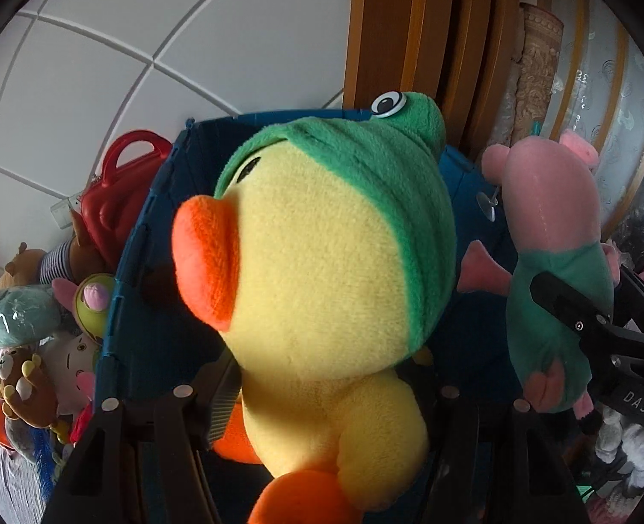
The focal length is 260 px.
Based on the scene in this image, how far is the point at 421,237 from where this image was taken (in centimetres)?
7.2

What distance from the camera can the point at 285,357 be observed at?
0.079 metres

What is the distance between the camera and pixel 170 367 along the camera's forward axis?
0.168 meters

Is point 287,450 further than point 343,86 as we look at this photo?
No

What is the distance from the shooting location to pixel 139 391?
119 mm

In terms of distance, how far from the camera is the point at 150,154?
0.431m

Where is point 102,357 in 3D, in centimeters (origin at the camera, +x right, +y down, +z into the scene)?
(-12.8, 5.5, 10.6)

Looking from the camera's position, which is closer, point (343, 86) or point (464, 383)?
point (464, 383)

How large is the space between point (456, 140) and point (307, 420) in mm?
798

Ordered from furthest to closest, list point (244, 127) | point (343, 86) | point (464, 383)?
point (343, 86)
point (244, 127)
point (464, 383)

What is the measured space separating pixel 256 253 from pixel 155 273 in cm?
14.0

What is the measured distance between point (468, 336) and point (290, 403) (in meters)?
0.335

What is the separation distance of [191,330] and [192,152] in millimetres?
267

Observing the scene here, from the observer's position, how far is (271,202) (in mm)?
77

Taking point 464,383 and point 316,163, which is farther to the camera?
point 464,383

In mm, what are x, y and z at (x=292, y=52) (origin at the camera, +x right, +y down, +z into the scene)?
(-64, -485, 464)

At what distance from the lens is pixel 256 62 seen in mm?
456

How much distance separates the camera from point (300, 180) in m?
0.075

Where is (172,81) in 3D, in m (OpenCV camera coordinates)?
(-0.326, -0.406, 0.409)

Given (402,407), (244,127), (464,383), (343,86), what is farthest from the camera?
(343,86)

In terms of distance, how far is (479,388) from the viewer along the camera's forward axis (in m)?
0.292

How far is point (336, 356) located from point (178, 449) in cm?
5.3

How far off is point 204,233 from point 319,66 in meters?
0.638
